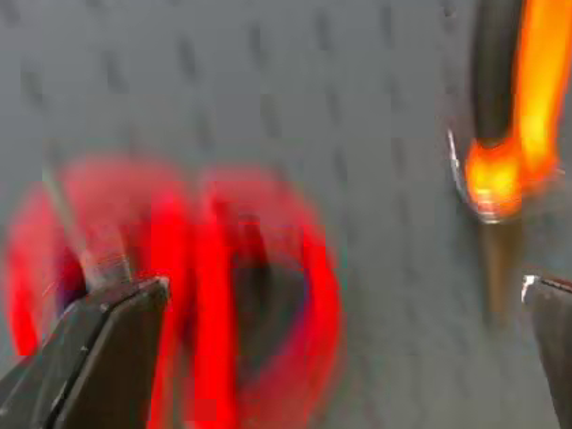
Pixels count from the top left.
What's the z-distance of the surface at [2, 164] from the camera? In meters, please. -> It's 0.169 m away.
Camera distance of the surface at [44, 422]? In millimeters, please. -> Approximately 59 mm.
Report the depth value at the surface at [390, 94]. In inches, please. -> 7.6 in.
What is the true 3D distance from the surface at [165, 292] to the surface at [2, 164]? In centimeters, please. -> roughly 9.6 cm
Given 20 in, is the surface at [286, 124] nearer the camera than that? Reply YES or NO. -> YES
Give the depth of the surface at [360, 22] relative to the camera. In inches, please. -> 7.3 in or so.
